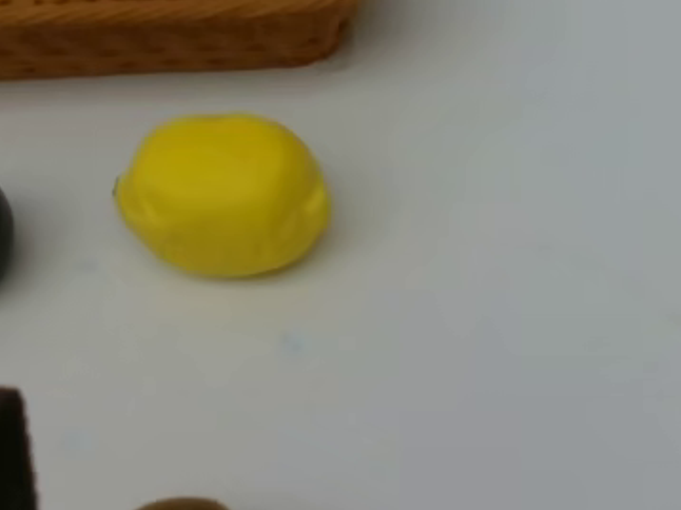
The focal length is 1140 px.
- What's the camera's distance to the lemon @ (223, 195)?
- Its depth is about 43.6 cm.
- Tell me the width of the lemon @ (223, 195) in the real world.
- Around 8.5 cm, I'd say.
